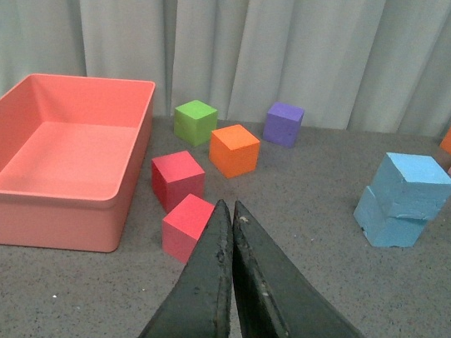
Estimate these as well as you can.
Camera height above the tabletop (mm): 351
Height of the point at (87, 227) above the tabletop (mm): 54
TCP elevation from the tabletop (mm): 280
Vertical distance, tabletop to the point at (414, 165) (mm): 122
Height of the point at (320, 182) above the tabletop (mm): 0
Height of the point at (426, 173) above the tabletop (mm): 122
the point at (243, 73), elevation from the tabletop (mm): 114
